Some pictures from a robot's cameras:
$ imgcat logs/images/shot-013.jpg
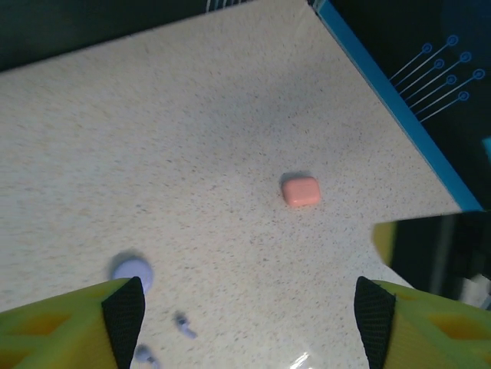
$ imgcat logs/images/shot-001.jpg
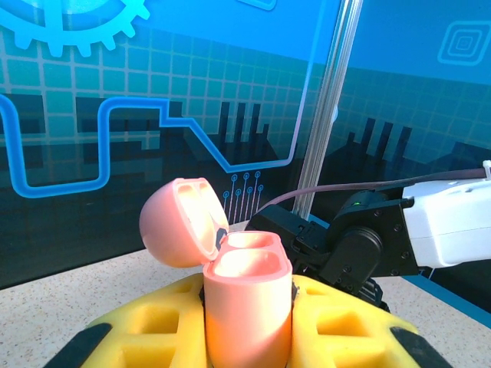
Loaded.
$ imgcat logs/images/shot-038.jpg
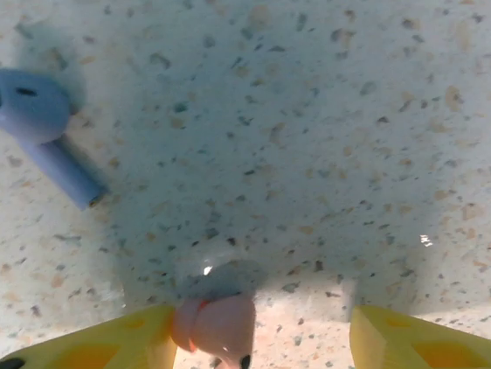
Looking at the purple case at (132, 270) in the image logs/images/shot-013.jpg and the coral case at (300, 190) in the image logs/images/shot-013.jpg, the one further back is the coral case.
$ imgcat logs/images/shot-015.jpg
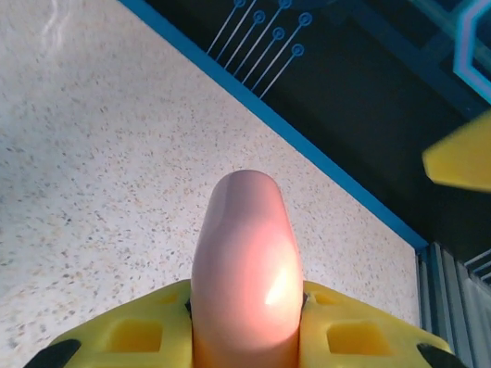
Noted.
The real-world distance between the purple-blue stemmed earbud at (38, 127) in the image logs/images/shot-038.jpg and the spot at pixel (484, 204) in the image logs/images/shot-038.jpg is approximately 10.4 centimeters.
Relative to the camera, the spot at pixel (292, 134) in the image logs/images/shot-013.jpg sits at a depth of 51.3 centimeters.
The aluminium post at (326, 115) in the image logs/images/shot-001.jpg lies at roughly 78.1 centimeters from the camera.
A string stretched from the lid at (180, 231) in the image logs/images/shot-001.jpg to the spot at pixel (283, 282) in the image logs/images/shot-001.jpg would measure 2.6 centimeters.
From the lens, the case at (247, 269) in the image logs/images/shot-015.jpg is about 6.8 centimeters away.
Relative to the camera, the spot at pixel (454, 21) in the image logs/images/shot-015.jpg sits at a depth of 43.3 centimeters.
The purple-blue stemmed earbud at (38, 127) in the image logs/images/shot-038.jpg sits 7.0 centimeters from the camera.
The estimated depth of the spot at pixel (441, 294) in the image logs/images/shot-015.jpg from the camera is 49.9 centimeters.
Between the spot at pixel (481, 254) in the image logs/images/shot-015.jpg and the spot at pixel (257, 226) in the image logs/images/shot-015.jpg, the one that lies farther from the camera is the spot at pixel (481, 254) in the image logs/images/shot-015.jpg.
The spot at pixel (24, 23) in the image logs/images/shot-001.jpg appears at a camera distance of 36.6 centimeters.
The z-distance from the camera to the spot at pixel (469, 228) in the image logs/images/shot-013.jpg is 18.9 centimeters.
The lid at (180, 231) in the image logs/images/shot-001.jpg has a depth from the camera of 6.9 centimeters.
